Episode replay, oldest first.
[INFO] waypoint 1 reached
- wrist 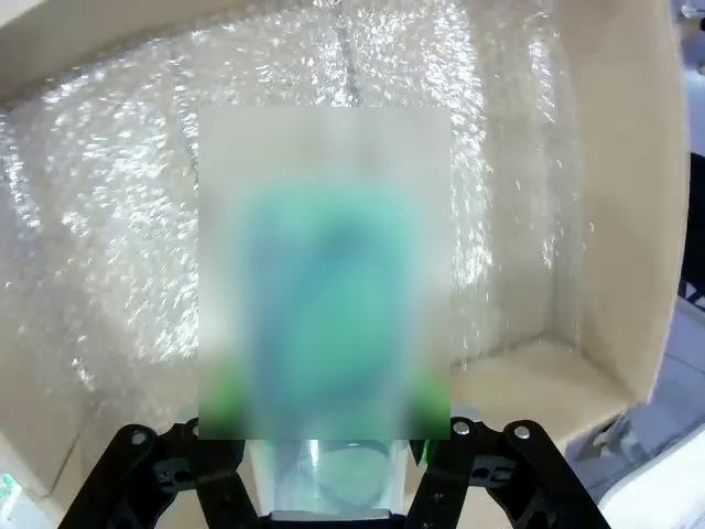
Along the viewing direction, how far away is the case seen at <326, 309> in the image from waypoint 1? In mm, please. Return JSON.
{"answer_mm": 111}

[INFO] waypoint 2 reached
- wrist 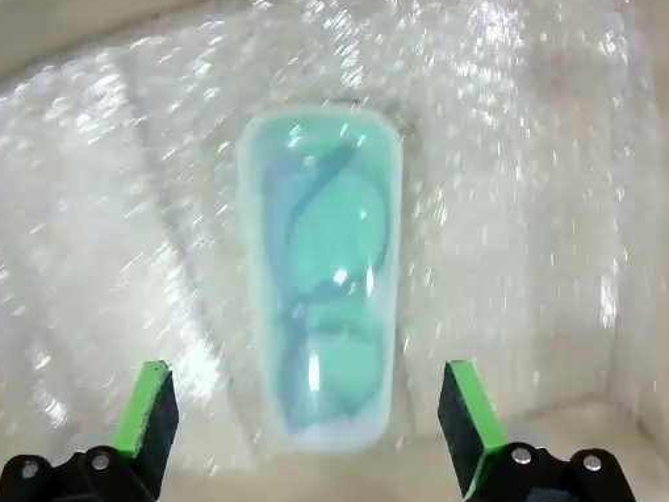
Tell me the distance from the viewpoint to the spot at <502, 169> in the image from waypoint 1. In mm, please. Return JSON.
{"answer_mm": 224}

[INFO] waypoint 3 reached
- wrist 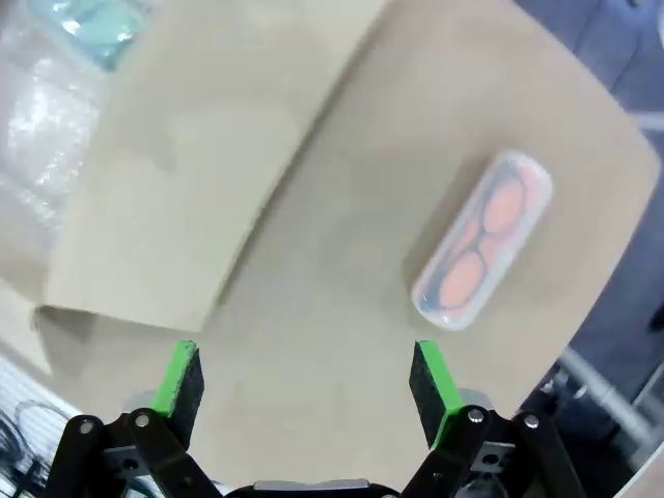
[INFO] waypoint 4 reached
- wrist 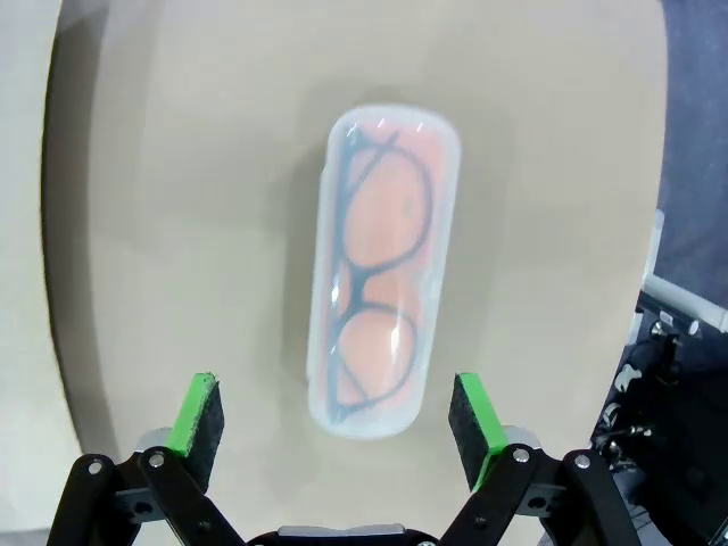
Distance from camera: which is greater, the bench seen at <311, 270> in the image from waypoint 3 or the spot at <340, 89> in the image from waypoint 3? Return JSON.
{"answer": "bench seen at <311, 270> in the image from waypoint 3"}

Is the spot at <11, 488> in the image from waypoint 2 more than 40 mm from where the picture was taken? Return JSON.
{"answer": true}

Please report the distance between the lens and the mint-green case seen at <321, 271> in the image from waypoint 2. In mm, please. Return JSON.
{"answer_mm": 192}

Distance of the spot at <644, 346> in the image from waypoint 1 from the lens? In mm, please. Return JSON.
{"answer_mm": 186}

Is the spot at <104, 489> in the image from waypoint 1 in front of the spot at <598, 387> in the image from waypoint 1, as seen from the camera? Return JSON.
{"answer": true}

